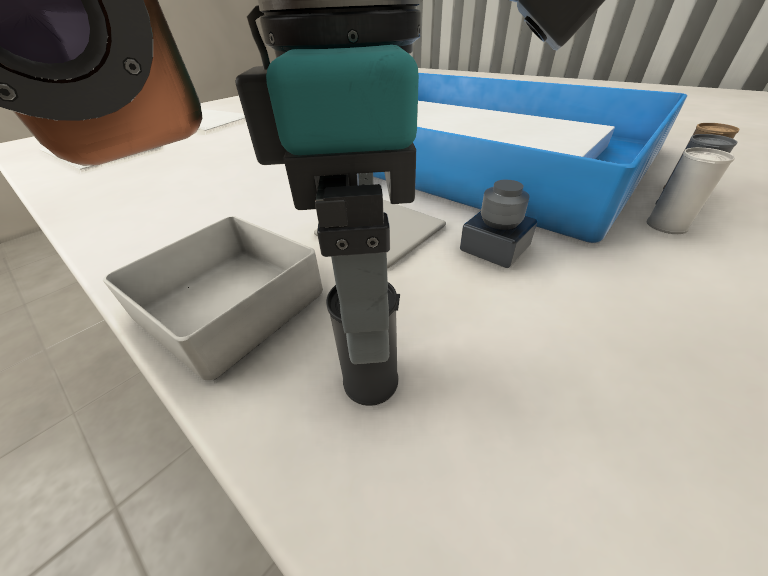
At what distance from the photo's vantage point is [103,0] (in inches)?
2.63

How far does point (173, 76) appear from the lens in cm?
8.4

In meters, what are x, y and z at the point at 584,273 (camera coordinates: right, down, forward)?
(0.205, -0.015, 0.332)

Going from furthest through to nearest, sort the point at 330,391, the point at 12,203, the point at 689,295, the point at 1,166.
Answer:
1. the point at 12,203
2. the point at 1,166
3. the point at 689,295
4. the point at 330,391

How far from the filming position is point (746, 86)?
3.388ft

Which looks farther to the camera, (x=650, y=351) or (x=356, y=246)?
(x=650, y=351)

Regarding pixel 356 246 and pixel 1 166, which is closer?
pixel 356 246

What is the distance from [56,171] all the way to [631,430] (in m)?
0.943

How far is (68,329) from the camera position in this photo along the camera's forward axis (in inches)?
51.68

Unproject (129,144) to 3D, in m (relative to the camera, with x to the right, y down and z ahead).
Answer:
(-0.068, -0.038, 0.086)

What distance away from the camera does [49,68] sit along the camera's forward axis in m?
0.068

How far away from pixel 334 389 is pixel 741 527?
240 mm

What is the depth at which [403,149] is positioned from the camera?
0.376 ft

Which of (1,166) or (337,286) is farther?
(1,166)

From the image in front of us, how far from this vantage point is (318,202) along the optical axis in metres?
0.108

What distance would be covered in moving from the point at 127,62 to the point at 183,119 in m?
0.017

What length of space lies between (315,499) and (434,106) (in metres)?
0.773

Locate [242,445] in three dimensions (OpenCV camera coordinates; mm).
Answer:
(-92, 103, 212)

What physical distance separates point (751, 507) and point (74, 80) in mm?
332

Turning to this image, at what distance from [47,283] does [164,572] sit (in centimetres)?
153.6

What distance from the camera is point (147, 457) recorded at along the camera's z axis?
916mm

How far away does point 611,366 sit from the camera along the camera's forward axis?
0.811 feet

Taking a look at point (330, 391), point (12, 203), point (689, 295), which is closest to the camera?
point (330, 391)
